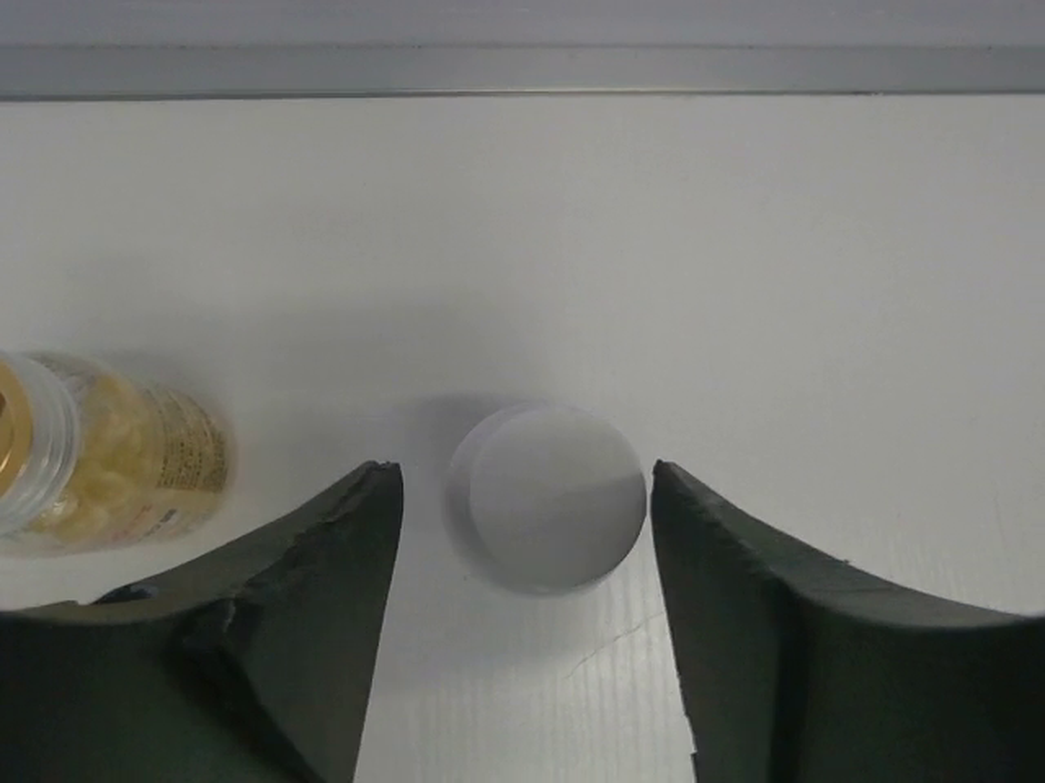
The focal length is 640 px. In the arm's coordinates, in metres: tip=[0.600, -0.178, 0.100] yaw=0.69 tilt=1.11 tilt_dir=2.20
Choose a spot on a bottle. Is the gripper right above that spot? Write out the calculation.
Bottle: pixel (115, 460)
Where the gripper would land: (523, 475)
Gap right in the picture ≈ -0.095 m
Gap up in the picture ≈ 0.002 m
Picture right, in the arm's axes = (cos(yaw), sin(yaw)) = (cos(0.69), sin(0.69)) = (0.771, 0.637)
Picture up, in the arm's axes = (-sin(yaw), cos(yaw)) = (-0.637, 0.771)
Move = gap right · picture right + gap up · picture up = -0.095 · (0.771, 0.637) + 0.002 · (-0.637, 0.771) = (-0.075, -0.059) m
Goal = tip + move = (0.600, -0.178) + (-0.075, -0.059) = (0.525, -0.237) m
Length of the move = √((-0.075)² + (-0.059)²) = 0.095 m
Lined up (within 0.02 m)? 0.095 ≥ 0.02, so no
